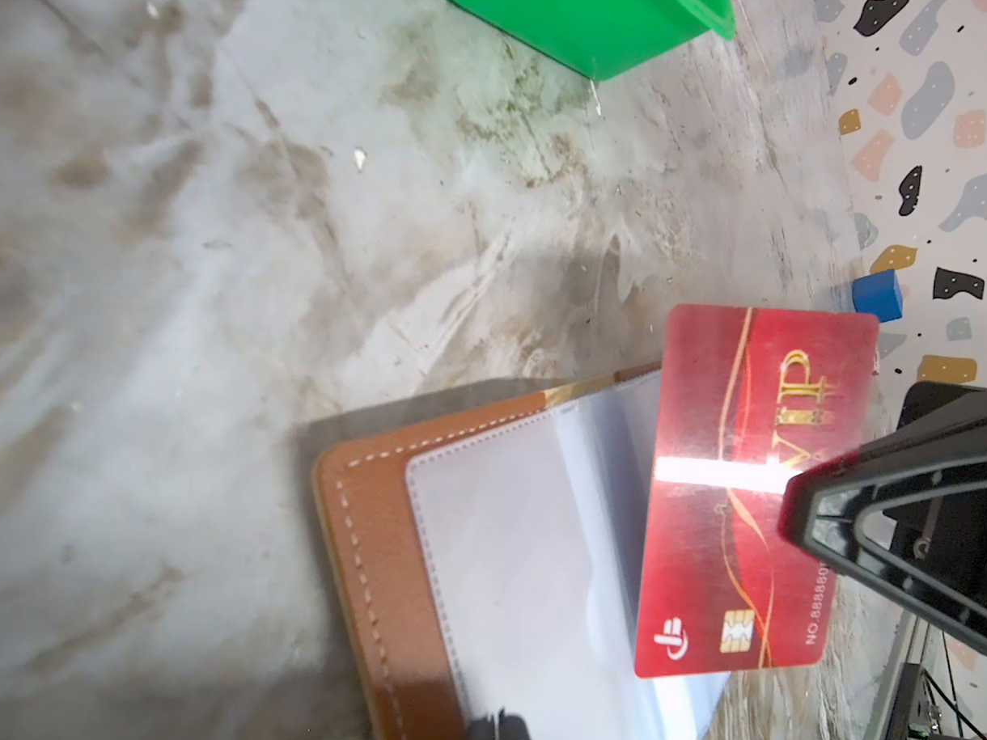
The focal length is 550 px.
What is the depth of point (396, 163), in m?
0.114
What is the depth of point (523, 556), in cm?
11.5
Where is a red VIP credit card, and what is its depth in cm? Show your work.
Pixel: (753, 471)
Opposite edges: (738, 670), (774, 311)
Size in the image = √((774 - 738)² + (670 - 311)²) = 361 px
Real size ≈ 8.4 cm
Distance from the camera = focal length × real size / size in the image = 550 × 8.4 / 361 = 12.8 cm
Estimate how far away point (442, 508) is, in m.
0.102
